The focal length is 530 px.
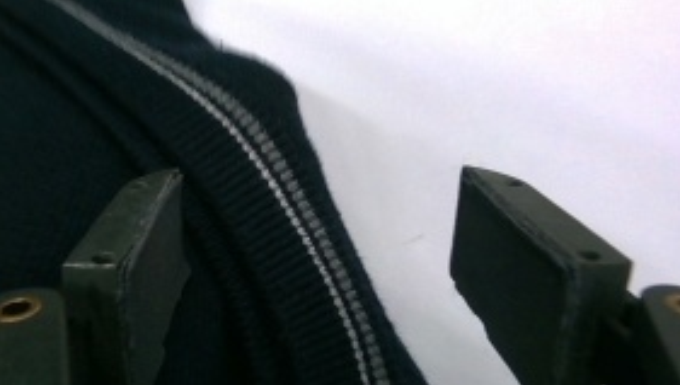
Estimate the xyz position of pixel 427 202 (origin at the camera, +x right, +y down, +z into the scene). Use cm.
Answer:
(2.5, 0.3, 15.9)

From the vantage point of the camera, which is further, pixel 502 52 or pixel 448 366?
pixel 502 52

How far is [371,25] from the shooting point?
19.0cm

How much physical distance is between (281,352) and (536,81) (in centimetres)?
13.4

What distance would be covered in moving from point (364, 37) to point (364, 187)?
0.198 ft

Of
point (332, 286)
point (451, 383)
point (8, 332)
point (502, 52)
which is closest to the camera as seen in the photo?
point (8, 332)

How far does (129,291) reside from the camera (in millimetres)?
67

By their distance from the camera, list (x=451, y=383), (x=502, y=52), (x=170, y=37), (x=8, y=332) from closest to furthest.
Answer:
(x=8, y=332) → (x=451, y=383) → (x=170, y=37) → (x=502, y=52)

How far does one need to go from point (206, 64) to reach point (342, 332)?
88mm

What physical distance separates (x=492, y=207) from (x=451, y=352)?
62mm

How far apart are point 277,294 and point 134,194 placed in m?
0.033

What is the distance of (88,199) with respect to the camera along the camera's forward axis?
0.124 metres

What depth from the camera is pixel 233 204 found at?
0.113 meters

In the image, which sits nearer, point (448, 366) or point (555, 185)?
point (448, 366)

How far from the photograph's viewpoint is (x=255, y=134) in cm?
12.4

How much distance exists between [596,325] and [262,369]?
5.7cm

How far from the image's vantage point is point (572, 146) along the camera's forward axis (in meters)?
0.175

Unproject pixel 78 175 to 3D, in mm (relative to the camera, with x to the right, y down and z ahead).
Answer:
(-67, -4, 129)

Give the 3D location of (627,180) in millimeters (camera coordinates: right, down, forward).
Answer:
(87, -4, 172)

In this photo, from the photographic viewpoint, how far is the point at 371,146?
0.165 meters

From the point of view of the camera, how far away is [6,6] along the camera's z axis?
0.157m

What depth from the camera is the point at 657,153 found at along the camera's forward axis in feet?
0.585

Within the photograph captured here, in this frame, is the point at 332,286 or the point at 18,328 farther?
the point at 332,286
